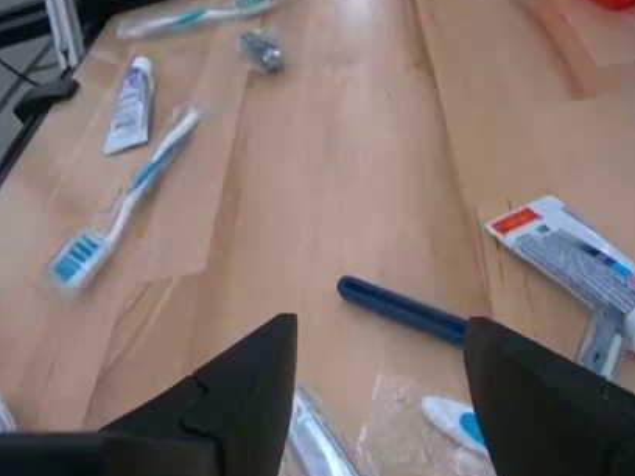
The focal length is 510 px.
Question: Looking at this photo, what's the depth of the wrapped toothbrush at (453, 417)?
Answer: 17.8 cm

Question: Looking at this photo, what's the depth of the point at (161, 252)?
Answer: 29.1 cm

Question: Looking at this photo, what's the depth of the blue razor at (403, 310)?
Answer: 21.1 cm

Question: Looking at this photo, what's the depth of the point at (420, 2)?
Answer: 40.3 cm

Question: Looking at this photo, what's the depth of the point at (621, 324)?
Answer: 17.0 cm

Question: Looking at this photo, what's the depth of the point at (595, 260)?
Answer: 19.0 cm

